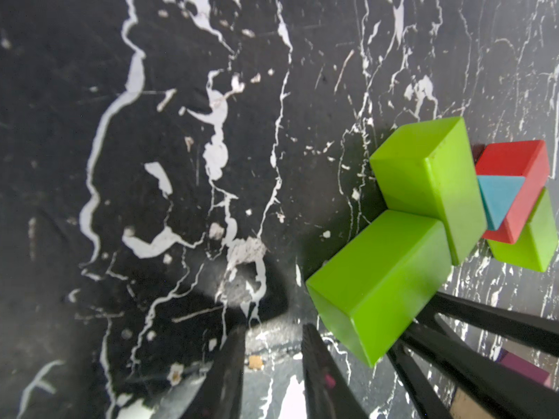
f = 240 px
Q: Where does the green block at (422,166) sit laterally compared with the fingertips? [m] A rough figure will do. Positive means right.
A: 0.06
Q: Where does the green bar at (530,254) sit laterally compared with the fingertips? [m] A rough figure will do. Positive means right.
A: 0.17
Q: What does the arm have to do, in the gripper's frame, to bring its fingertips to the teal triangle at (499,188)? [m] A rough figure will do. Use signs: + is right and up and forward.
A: [0.12, 0.04, 0.05]
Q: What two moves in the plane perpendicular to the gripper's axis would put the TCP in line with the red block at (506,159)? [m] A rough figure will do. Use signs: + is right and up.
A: [0.15, 0.05]
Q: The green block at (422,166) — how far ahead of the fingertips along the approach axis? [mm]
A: 28
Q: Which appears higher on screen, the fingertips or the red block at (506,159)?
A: The red block at (506,159)
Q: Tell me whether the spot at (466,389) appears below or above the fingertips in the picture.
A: Below
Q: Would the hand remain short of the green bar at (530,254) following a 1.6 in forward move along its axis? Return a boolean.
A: True
